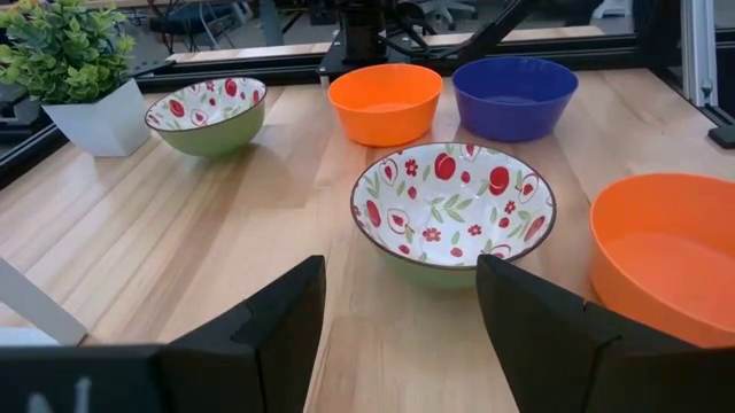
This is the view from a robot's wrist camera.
Sideways distance, fingertips to the patterned bowl at 453,212?
Options: right by 5.0 cm | left by 5.0 cm
right by 5.0 cm
How far does the arm still need to advance before the fingertips are even with the patterned bowl at 453,212?
Options: 16.2 cm | 10.7 cm | 24.3 cm
16.2 cm
